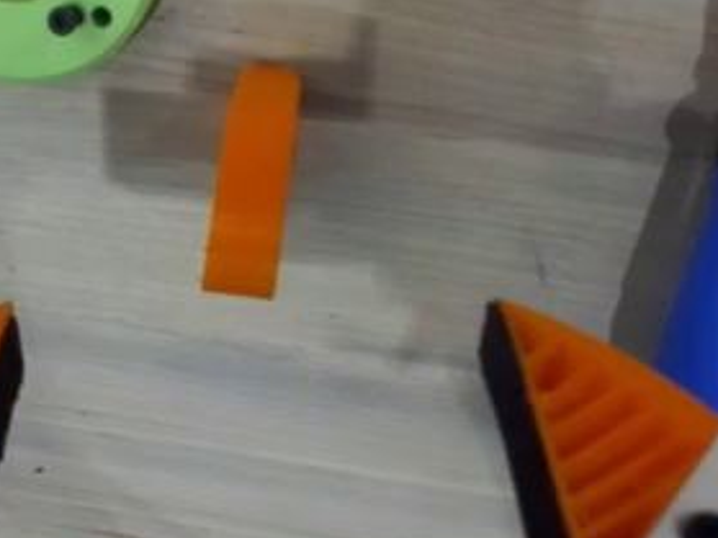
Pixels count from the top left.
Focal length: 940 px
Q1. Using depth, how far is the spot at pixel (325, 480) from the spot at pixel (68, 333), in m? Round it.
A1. 0.12 m.

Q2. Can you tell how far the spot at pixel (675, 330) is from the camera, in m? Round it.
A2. 0.32 m.

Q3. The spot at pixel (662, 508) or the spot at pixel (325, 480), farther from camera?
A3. The spot at pixel (325, 480).

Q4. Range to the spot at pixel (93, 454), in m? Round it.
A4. 0.37 m.

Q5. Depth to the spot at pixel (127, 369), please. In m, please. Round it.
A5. 0.36 m.

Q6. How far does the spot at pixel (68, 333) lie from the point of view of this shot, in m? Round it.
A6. 0.35 m.

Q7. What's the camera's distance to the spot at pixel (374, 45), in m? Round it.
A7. 0.30 m.

